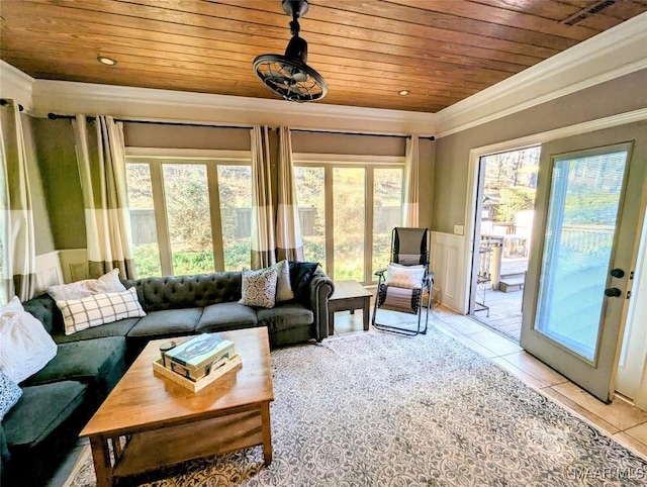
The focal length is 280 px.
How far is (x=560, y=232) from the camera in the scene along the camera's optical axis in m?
2.39

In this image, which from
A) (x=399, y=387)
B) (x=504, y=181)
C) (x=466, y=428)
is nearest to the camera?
(x=466, y=428)

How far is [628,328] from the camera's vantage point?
2.07 meters

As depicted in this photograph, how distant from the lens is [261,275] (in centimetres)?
297

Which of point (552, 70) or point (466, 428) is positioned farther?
point (552, 70)

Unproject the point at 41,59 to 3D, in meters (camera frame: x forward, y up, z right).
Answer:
(2.24, 1.50, -2.28)

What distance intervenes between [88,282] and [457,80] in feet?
13.5

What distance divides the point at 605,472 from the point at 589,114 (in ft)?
7.93

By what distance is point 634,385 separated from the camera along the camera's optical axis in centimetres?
205

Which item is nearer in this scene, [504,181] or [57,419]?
[57,419]

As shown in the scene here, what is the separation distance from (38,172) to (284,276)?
2.64 m

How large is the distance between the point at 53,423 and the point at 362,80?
3.39 m

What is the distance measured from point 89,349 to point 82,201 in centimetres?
169

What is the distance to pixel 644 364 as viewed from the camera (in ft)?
6.45

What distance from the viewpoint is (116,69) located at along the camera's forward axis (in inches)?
95.7

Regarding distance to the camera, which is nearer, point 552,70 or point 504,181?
point 552,70

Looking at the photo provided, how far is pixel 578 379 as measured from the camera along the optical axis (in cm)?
224

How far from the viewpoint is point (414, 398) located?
2.11m

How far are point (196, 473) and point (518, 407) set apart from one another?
2176mm

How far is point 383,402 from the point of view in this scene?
81.7 inches

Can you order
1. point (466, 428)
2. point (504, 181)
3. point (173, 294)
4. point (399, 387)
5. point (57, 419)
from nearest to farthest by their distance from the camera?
point (57, 419) → point (466, 428) → point (399, 387) → point (173, 294) → point (504, 181)

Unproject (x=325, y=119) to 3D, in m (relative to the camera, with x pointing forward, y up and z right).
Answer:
(3.53, 1.58, 0.02)

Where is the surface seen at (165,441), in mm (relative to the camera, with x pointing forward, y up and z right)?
(1595, -1140, -913)
